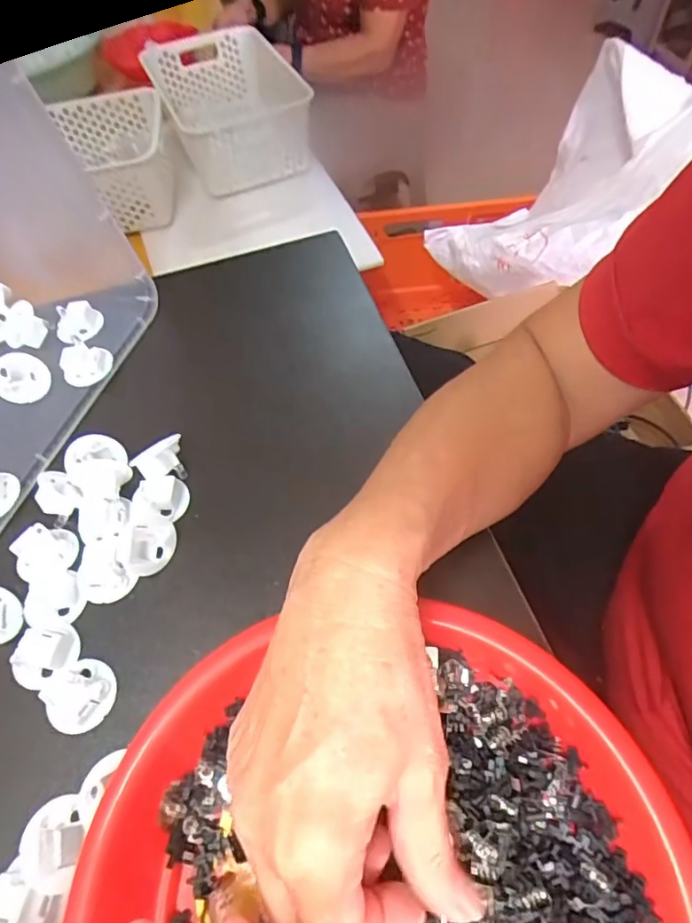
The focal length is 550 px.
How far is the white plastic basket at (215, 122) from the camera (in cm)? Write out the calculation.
Edges: (205, 33), (279, 181)
Real size ≈ 28.7 cm
Size in the image = √((279 - 205)² + (181 - 33)²) = 165 px
Distance = focal length × real size / size in the image = 550 × 28.7 / 165 = 95.7 cm
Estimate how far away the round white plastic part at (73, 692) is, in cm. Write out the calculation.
Edges: (46, 715), (116, 680)
Real size ≈ 3.8 cm
Size in the image = √((116 - 46)² + (715 - 680)²) = 78 px
Distance = focal length × real size / size in the image = 550 × 3.8 / 78 = 26.8 cm
